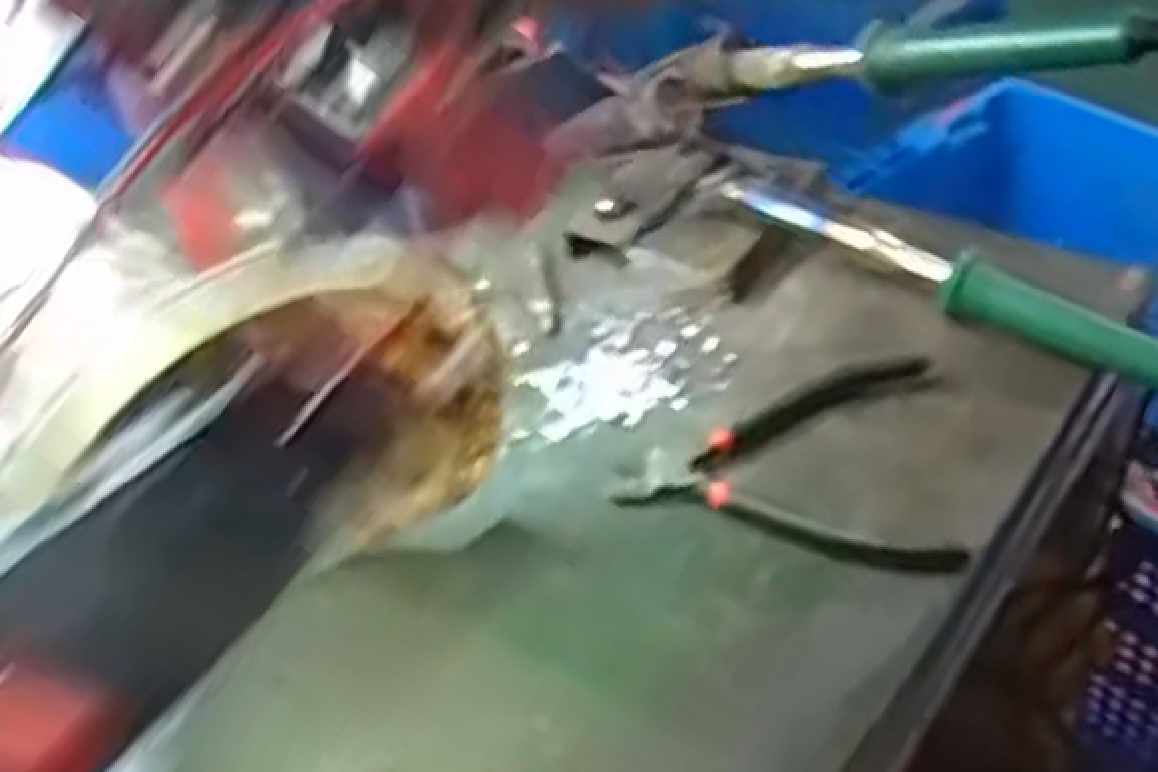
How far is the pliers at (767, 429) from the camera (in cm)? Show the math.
Opposite edges: (610, 498), (969, 560)
Physical size across the view ~ 15.7 cm
Size in pixels = sqrt((969 - 610)**2 + (560 - 498)**2) = 364 px
Focal length ~ 1290 px
Depth = focal length * physical size / size in pixels = 1290 * 15.7 / 364 = 55.6 cm
